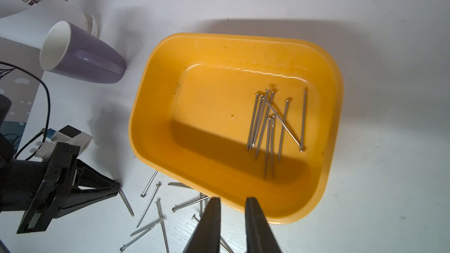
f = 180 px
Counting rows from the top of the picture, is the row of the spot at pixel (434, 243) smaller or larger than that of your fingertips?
larger
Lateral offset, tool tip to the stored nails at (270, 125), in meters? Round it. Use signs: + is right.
0.05
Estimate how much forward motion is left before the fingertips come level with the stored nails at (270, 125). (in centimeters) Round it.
13
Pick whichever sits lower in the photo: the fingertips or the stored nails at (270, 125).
the fingertips
